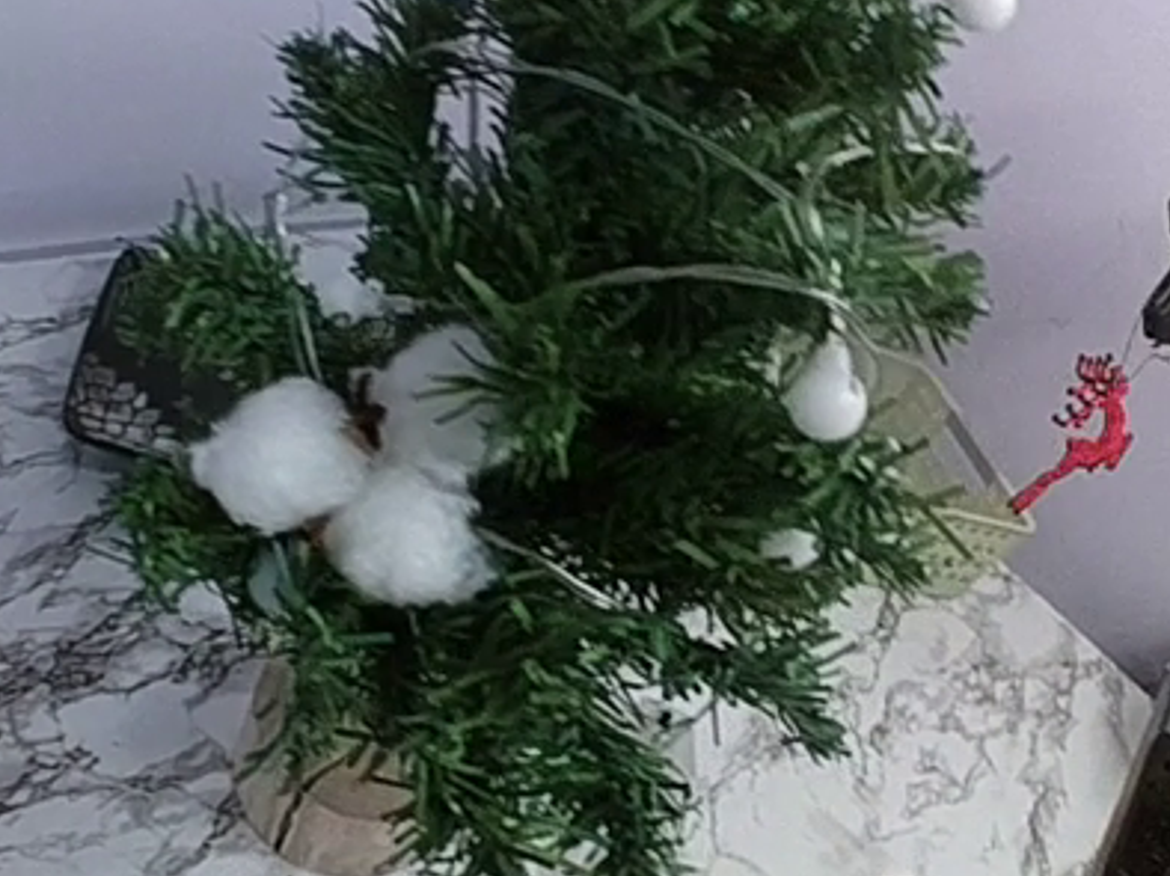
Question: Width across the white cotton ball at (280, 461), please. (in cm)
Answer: 3.1 centimetres.

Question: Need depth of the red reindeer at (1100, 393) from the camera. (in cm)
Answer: 38.7 centimetres.

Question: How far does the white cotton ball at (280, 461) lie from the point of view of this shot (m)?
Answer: 0.182 metres.

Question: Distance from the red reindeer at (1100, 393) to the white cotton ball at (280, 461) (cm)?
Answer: 34.5 centimetres.

